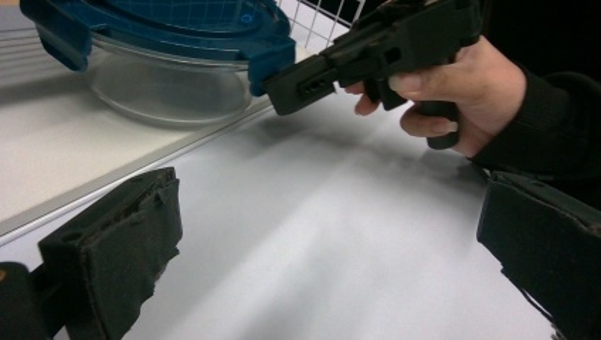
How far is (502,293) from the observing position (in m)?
0.21

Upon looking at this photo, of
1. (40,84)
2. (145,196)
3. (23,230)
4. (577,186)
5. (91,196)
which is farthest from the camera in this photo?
(577,186)

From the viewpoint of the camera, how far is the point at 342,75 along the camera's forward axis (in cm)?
18.7

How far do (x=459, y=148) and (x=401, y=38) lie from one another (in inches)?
4.96

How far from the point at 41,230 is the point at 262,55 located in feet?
0.49

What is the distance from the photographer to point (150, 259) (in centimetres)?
6.7

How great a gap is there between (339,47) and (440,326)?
0.18 metres

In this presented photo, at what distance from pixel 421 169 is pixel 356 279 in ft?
0.50

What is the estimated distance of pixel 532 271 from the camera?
7.5cm

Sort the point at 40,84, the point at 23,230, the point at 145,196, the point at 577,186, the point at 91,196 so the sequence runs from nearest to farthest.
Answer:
1. the point at 145,196
2. the point at 23,230
3. the point at 91,196
4. the point at 40,84
5. the point at 577,186

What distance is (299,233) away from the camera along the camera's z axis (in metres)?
0.20

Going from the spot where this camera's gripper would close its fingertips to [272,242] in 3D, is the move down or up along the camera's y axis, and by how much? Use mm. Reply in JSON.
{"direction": "down", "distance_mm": 38}

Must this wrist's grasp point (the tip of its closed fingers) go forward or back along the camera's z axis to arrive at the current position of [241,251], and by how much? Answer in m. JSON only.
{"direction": "forward", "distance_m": 0.062}

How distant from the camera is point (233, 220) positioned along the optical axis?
7.37 inches

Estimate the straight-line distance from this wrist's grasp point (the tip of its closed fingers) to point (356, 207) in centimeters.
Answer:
12.2

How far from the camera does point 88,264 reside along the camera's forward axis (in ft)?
0.16

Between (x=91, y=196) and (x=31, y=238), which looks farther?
(x=91, y=196)

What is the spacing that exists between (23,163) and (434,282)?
0.25 m

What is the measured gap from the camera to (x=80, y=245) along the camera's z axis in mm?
49

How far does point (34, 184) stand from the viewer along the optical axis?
14.9 cm

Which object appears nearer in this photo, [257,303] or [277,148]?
[257,303]

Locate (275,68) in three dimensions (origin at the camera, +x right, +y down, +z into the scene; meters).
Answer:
(-0.015, -0.065, 0.197)

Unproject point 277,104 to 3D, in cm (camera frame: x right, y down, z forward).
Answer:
(-1.4, -4.1, 19.1)

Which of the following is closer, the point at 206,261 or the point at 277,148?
the point at 206,261

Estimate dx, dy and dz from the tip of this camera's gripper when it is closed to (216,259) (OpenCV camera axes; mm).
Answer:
(-56, 43, 54)

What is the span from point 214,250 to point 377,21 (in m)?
0.18

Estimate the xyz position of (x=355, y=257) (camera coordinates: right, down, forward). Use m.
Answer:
(0.036, 0.056, 0.196)
